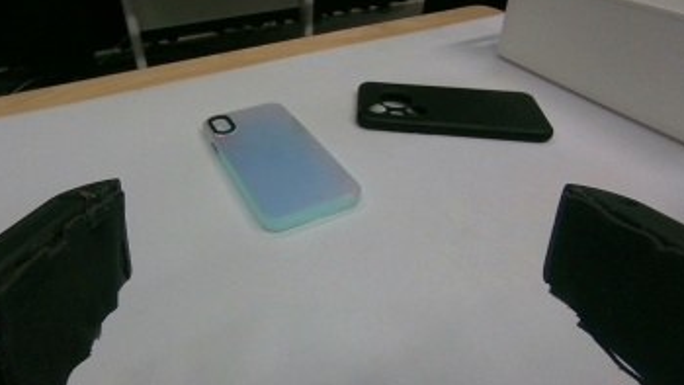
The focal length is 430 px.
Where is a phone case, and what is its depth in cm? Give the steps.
Pixel: (399, 108)
Edge pixels: (359, 104), (544, 118)
Size in the image = √((544 - 359)² + (118 - 104)²) = 186 px
True size ≈ 16.0 cm
Depth = focal length × true size / size in the image = 430 × 16.0 / 186 = 37.0 cm
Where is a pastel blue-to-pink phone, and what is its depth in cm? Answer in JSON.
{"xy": [298, 186], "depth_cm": 29.1}
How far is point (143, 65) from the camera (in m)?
1.68
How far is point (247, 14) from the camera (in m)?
1.81
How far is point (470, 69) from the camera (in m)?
0.47
